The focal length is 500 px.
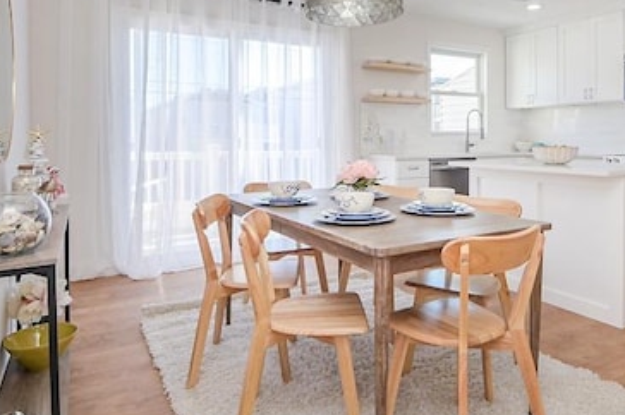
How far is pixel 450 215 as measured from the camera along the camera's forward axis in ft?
6.90

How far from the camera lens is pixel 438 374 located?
7.61ft

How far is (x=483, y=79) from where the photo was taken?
5.86 metres

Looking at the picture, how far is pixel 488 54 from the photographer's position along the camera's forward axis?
19.1ft

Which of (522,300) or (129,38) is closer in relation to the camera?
(522,300)

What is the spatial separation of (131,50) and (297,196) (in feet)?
7.23

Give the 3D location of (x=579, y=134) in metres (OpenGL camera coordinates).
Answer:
(3.09, 0.84, -5.43)

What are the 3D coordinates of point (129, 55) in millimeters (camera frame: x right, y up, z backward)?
(-1410, 1204, -3992)

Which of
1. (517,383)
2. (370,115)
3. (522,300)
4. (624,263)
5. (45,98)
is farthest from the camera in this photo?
(370,115)

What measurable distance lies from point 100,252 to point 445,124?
380cm

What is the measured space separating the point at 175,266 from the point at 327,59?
89.7 inches

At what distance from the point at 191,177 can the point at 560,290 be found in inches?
115

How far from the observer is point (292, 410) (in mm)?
2110

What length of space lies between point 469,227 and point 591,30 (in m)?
4.29

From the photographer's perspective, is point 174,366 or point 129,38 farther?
point 129,38

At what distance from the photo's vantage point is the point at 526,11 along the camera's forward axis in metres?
5.00

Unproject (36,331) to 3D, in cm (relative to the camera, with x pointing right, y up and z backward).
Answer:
(-117, -52, -241)

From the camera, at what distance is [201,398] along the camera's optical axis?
225 centimetres

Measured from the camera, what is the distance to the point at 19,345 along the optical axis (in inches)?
91.4

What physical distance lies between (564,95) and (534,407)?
4.53 metres

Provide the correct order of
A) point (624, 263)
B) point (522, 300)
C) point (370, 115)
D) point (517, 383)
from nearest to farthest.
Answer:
point (522, 300) → point (517, 383) → point (624, 263) → point (370, 115)

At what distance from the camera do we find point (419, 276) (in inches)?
97.2
